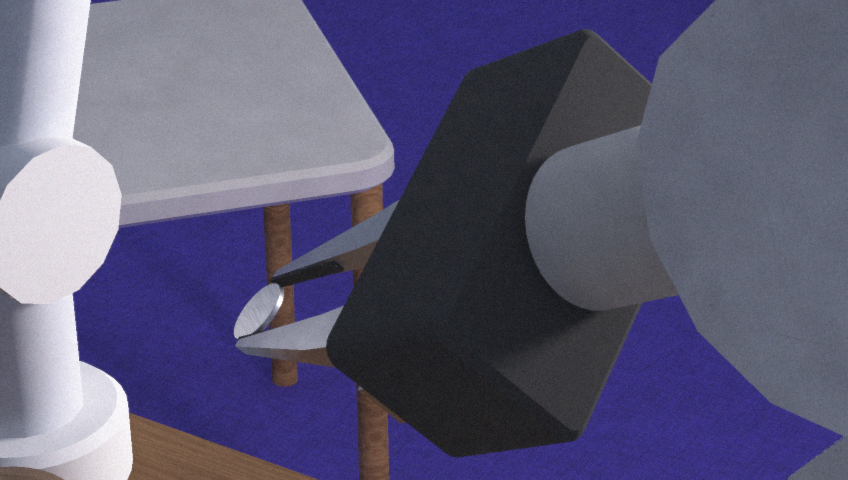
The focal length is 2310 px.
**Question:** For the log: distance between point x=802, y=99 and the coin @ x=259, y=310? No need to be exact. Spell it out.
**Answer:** one foot

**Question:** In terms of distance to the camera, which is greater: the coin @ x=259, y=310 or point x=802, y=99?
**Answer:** the coin @ x=259, y=310

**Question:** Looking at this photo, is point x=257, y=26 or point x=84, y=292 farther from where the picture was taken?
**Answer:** point x=84, y=292

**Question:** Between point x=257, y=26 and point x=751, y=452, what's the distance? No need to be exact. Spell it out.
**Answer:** two feet

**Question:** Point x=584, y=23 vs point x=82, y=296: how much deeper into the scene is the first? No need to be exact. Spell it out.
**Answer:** two feet

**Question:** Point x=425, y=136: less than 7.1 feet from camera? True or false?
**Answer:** false

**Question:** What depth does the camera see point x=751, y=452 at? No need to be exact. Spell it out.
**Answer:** eight feet

